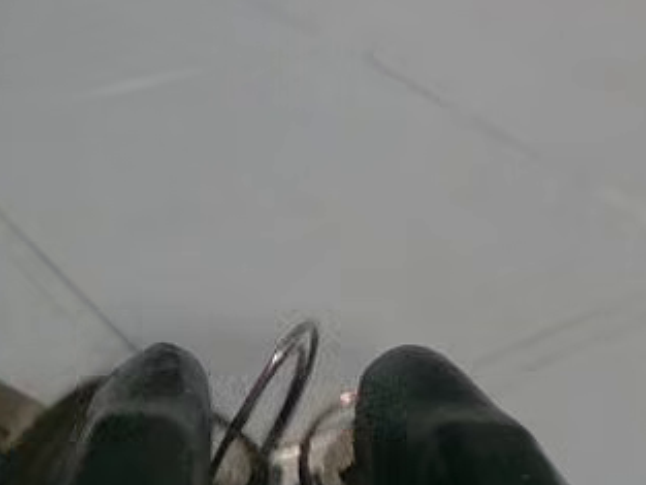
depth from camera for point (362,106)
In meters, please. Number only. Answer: 0.209
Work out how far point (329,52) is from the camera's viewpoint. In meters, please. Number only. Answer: 0.229
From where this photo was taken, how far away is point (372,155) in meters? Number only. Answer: 0.192
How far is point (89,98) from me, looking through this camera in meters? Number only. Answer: 0.195
